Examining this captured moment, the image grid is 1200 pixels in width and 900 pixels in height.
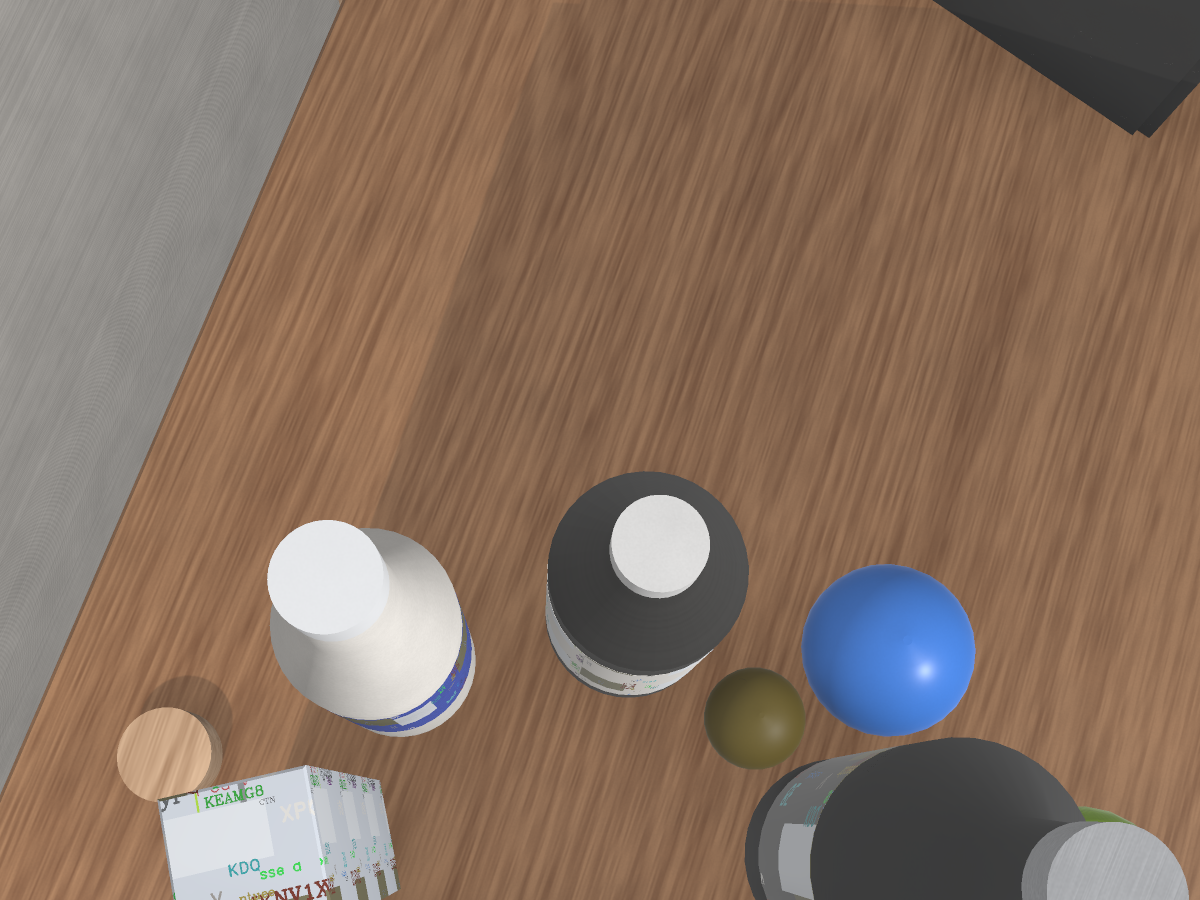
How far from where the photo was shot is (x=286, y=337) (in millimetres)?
651

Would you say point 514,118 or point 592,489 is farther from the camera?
point 514,118

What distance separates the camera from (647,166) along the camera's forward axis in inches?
26.59

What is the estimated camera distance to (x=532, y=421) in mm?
646

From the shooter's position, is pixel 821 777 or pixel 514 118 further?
pixel 514 118

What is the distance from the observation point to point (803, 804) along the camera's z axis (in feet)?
1.661

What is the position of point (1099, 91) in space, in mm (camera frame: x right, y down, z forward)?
(222, -159, 677)

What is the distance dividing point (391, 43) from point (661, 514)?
318 mm

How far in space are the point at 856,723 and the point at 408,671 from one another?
0.198 metres

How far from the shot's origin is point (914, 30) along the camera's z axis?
0.696 metres

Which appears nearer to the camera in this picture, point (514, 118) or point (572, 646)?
point (572, 646)

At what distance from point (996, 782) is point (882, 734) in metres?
0.181

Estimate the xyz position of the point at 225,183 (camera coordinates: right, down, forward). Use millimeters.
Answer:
(-336, -239, 1372)

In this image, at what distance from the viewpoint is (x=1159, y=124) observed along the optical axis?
67.6 cm

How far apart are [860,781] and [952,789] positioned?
0.128 feet

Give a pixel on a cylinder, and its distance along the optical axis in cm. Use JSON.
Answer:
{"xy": [169, 754], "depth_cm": 58.7}

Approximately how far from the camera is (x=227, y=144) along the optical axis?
134.3 cm

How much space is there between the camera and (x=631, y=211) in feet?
2.199
